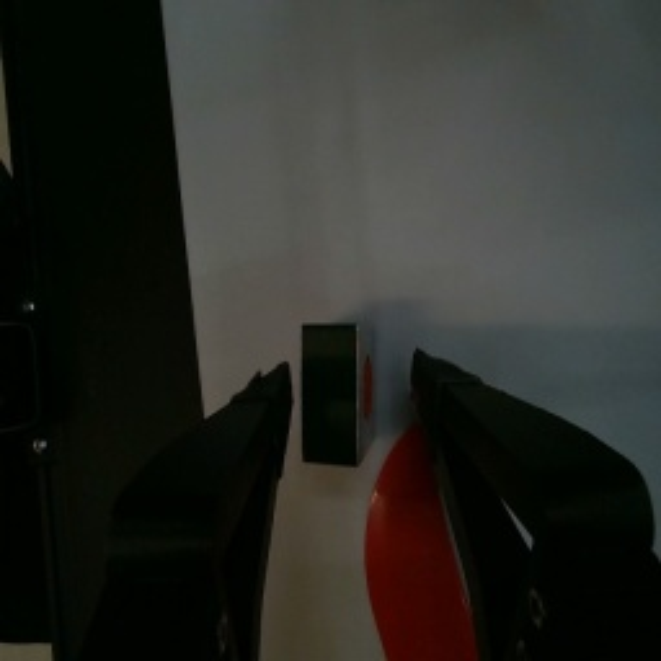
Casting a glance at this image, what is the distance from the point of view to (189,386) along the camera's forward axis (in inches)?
7.71

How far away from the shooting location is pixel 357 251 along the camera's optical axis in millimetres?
175

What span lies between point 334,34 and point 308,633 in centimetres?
20.0

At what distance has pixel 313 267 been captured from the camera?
0.180 metres

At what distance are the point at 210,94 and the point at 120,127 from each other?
5.4cm

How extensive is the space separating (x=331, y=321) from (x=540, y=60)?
114 mm

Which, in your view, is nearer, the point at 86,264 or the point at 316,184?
the point at 316,184

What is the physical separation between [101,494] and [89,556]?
0.027 meters

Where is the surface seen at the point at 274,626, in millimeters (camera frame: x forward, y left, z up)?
(183, 27, -101)

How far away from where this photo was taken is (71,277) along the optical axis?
21.6 centimetres

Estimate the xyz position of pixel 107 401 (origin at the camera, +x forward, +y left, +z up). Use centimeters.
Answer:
(20.9, 11.8, -2.7)

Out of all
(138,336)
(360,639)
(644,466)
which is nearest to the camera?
(644,466)

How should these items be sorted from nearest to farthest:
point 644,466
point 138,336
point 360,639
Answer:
point 644,466 < point 360,639 < point 138,336

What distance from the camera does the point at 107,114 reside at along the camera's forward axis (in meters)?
0.211

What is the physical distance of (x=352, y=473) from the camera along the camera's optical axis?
0.174 meters

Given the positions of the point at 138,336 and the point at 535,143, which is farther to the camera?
the point at 138,336

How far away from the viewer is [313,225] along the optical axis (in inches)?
7.09

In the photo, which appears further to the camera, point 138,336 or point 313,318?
point 138,336

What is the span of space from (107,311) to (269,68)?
124 mm

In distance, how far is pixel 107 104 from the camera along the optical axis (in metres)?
0.211

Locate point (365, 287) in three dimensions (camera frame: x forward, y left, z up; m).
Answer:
(0.174, -0.014, 0.014)

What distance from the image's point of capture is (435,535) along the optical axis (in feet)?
0.539

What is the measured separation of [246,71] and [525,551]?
0.184 meters
